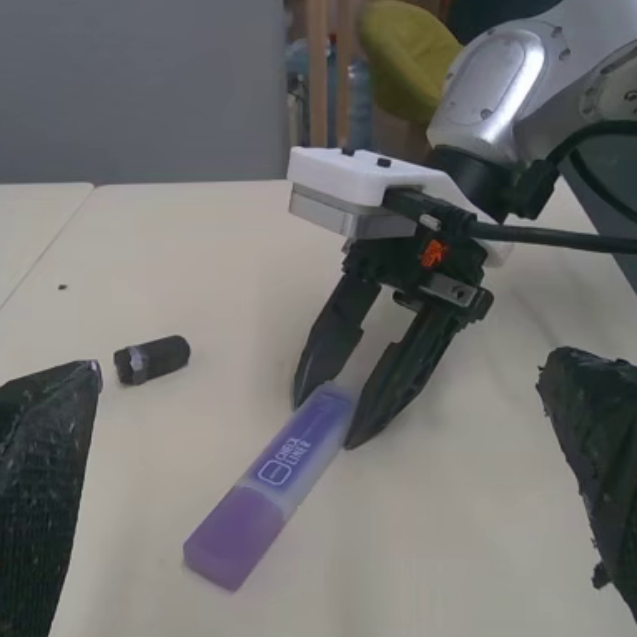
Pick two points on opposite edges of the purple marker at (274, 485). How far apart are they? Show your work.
Actual span ~ 2.5 cm
Edges: (251, 467), (298, 504)
Span in pixels = sqrt((298 - 251)**2 + (504 - 467)**2) = 60 px
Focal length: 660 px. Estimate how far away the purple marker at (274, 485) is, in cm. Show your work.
Distance from the camera = focal length * actual span / span in pixels = 660 * 2.5 / 60 = 27.5 cm
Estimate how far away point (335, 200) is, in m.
0.247
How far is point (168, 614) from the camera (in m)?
0.247
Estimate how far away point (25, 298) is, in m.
0.457
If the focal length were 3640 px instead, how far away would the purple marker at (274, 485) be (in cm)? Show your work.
Distance from the camera = focal length * actual span / span in pixels = 3640 * 2.5 / 60 = 151.7 cm
